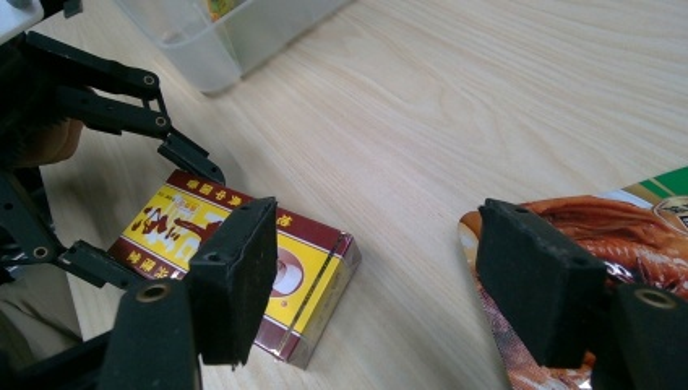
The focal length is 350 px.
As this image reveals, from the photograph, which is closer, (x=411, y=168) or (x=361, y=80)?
(x=411, y=168)

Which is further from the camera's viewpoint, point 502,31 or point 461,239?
point 502,31

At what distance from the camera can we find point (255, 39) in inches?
10.28

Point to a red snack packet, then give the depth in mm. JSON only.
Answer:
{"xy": [599, 236], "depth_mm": 148}

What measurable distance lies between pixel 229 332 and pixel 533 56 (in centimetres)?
24.2

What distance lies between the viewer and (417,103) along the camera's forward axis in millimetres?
225

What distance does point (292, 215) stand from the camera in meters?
0.171

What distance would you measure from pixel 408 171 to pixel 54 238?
17.6cm

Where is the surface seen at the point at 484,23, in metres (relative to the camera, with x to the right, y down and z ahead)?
(0.101, -0.123, 0.253)

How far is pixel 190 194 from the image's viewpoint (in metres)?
0.192

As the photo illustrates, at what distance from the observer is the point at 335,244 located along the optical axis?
0.157 metres

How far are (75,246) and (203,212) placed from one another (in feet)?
0.190

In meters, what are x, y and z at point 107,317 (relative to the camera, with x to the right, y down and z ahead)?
(-0.129, 0.067, 0.192)

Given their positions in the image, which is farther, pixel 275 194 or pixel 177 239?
pixel 275 194

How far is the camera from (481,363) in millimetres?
141

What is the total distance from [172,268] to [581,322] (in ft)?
0.534

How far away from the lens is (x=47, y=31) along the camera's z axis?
1.371ft

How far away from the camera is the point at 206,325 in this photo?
0.069 metres
